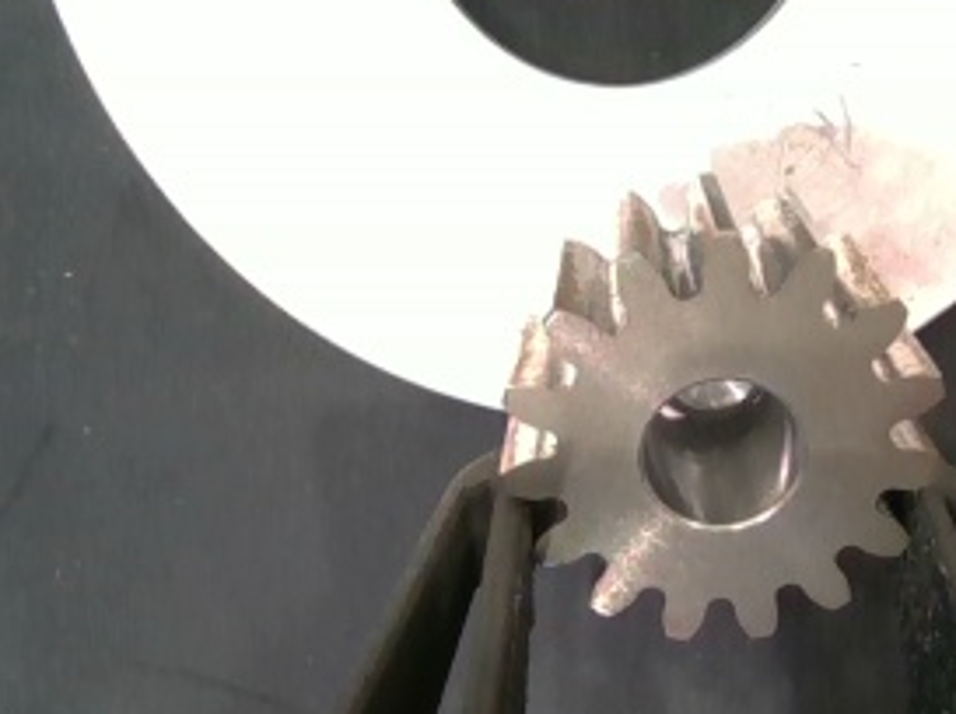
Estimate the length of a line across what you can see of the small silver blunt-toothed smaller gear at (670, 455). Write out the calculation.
Real span ≈ 4.3 cm
Edge pixels: (557, 561), (869, 270)
Span in pixels = √((869 - 557)² + (561 - 270)²) = 427 px
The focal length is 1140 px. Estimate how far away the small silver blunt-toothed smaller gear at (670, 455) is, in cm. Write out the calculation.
Distance from the camera = focal length · real span / span in pixels = 1140 · 4.3 / 427 = 11.5 cm
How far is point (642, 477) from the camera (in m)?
0.113
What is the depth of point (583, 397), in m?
0.110
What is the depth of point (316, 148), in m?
0.145
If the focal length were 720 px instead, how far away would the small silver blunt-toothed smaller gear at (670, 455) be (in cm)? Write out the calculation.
Distance from the camera = focal length · real span / span in pixels = 720 · 4.3 / 427 = 7.3 cm
